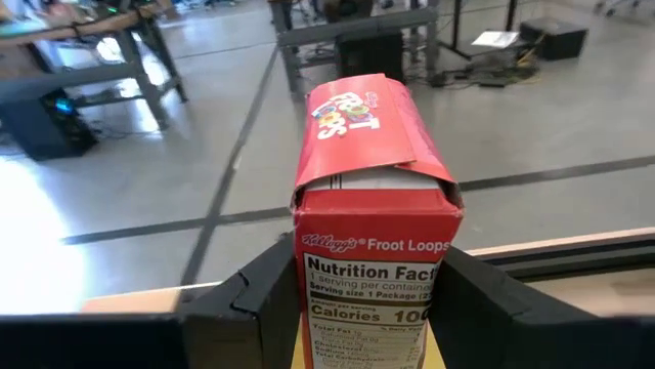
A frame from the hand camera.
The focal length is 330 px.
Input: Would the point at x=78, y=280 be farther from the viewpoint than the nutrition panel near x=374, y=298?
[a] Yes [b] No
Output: a
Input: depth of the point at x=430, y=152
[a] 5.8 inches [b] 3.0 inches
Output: b
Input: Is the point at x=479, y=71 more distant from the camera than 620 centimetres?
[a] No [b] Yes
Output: a
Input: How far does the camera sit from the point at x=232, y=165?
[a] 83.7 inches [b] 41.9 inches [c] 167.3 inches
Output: a
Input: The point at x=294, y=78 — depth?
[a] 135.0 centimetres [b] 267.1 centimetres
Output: b
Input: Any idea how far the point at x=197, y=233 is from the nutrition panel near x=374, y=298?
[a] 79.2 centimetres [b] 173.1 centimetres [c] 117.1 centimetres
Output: b
